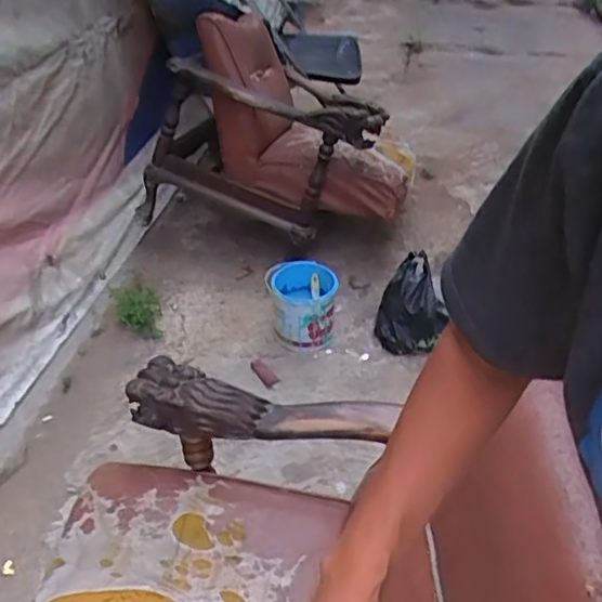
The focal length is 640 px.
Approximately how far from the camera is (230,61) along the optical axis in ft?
6.745

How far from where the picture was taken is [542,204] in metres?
0.296

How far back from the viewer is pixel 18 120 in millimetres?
1685

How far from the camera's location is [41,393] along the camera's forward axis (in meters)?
1.712

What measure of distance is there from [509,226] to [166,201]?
7.223 ft

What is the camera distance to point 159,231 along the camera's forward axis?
235.9 cm

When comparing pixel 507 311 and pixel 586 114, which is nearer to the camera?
pixel 586 114

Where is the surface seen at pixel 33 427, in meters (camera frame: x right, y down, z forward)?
(-0.692, 0.326, 1.642)

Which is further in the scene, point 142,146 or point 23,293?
point 142,146

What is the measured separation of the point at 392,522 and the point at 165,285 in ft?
5.721

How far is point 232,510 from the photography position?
0.966 m

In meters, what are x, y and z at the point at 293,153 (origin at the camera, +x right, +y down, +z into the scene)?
(-0.023, -0.474, 2.038)

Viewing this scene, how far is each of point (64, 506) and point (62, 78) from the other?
1255 mm

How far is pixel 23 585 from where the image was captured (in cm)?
134.3

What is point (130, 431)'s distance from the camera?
163.1 cm

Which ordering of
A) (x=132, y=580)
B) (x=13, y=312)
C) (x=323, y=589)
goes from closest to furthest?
(x=323, y=589) → (x=132, y=580) → (x=13, y=312)

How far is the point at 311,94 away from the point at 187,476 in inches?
76.27

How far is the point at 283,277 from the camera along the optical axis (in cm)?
189.1

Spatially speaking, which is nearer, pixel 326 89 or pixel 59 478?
pixel 59 478

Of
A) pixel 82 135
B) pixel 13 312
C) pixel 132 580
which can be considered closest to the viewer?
pixel 132 580

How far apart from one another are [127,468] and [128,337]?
91.2 centimetres

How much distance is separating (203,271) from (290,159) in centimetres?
49.8

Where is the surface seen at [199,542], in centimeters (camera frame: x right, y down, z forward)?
(-15.0, 35.8, 93.9)
